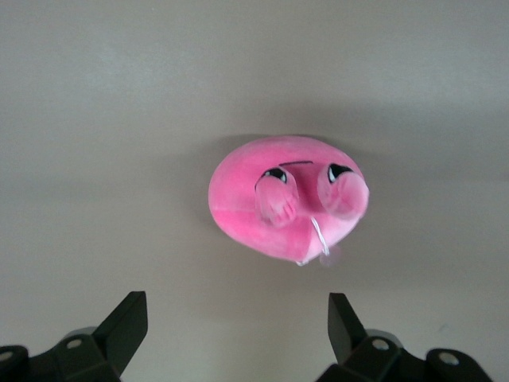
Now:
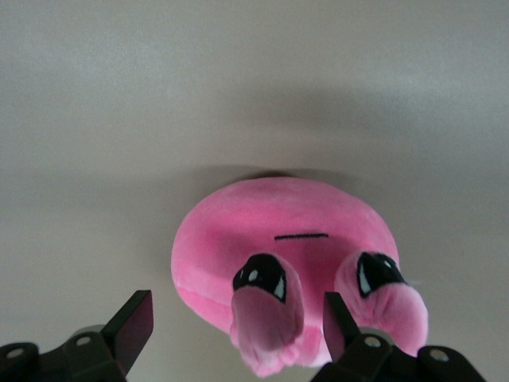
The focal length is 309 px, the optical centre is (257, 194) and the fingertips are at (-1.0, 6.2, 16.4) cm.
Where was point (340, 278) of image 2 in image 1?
[319, 178]
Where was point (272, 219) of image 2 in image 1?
[276, 154]
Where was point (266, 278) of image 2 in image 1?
[275, 173]
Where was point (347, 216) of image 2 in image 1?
[325, 152]
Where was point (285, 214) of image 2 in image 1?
[284, 151]
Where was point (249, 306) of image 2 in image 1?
[265, 186]
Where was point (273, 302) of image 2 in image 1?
[279, 182]
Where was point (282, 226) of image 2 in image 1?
[283, 157]
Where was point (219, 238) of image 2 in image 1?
[243, 170]
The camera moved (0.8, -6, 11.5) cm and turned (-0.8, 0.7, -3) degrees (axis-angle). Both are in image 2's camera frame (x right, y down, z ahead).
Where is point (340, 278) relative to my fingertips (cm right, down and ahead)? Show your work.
In image 1: (319, 178)
Lens distortion: small
Without the rotation = (319, 178) rotated by (0.8, -0.7, 3) degrees = (316, 177)
Parallax in y = 177 - 278 = -101 px
Pixels from centre = 177 - 194 = -17 px
Depth = (focal length * move down - pixels from centre * move ahead) / parallax = (309 * (-6) - (-17) * 11.5) / (-101) = (-1854 - (-195.5)) / (-101) = -1658.5 / (-101) = 16.4 cm
Right of the camera = (x - centre x) * depth / focal length = (340 - 257) * 16.4 / 309 = 4.4 cm
Down from the camera = (y - centre y) * depth / focal length = (278 - 194) * 16.4 / 309 = 4.5 cm
From the fingertips = (right, down, depth) - fingertips = (4.4, 4.5, 16.4) - (-1.0, 6.2, 16.4) = (5.4, -1.7, 0.0) cm
Between the fingers? no
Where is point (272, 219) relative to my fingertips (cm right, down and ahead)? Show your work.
In image 1: (276, 154)
Lens distortion: small
Without the rotation = (276, 154) rotated by (0.8, -0.7, 3) degrees = (274, 151)
Parallax in y = 151 - 219 = -68 px
Pixels from centre = 151 - 194 = -43 px
Depth = (focal length * move down - pixels from centre * move ahead) / parallax = (309 * (-6) - (-43) * 11.5) / (-68) = (-1854 - (-494.5)) / (-68) = -1359.5 / (-68) = 20.0 cm
Right of the camera = (x - centre x) * depth / focal length = (272 - 257) * 20.0 / 309 = 1.0 cm
Down from the camera = (y - centre y) * depth / focal length = (219 - 194) * 20.0 / 309 = 1.6 cm
From the fingertips = (right, down, depth) - fingertips = (1.0, 1.6, 20.0) - (-1.0, 6.2, 16.4) = (2.0, -4.6, 3.6) cm
Between the fingers? no
